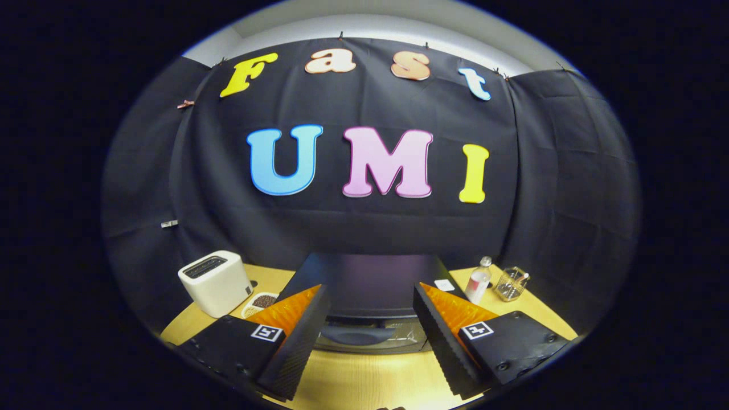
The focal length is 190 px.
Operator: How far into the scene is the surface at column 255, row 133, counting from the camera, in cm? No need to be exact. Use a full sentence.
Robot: The camera sees the surface at column 255, row 133 at a depth of 64 cm.
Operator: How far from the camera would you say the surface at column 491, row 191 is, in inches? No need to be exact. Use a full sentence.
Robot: The camera sees the surface at column 491, row 191 at a depth of 32 in.
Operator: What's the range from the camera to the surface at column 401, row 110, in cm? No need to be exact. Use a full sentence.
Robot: The distance between the lens and the surface at column 401, row 110 is 69 cm.
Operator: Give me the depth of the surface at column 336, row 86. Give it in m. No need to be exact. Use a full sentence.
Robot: From the lens, the surface at column 336, row 86 is about 0.63 m away.
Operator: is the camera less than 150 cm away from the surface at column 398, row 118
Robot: Yes
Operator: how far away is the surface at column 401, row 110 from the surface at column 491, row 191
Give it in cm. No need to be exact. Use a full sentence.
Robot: A string stretched from the surface at column 491, row 191 to the surface at column 401, row 110 would measure 63 cm.
